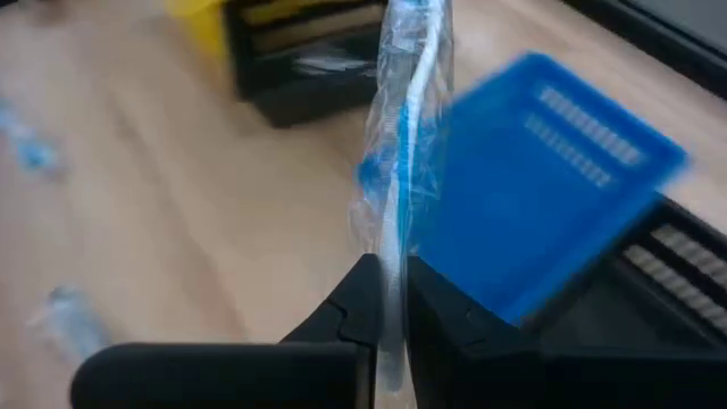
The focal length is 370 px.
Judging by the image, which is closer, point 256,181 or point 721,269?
point 721,269

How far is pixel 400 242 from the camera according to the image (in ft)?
0.327

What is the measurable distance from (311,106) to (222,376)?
0.267 m

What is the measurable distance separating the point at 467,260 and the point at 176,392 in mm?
222

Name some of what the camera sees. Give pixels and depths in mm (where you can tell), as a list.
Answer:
- clear-wrapped light-blue toothbrush (403, 135)
- wrapper (393, 267): 100 mm

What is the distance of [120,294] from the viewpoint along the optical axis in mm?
246

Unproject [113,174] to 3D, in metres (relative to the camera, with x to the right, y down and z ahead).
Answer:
(-0.195, -0.026, 0.289)

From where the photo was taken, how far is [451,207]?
0.255 metres

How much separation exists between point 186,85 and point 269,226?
16.5cm

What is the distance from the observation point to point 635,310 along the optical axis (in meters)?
0.217

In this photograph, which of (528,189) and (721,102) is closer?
(528,189)

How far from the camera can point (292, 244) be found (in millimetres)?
253

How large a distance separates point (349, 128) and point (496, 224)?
0.132 m

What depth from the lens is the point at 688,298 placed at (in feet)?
0.682

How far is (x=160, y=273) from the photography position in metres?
0.250

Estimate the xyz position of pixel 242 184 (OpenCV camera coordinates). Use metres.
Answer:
(-0.088, -0.017, 0.277)

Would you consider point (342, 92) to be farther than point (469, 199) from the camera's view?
Yes

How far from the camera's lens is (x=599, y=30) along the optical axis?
1.058ft
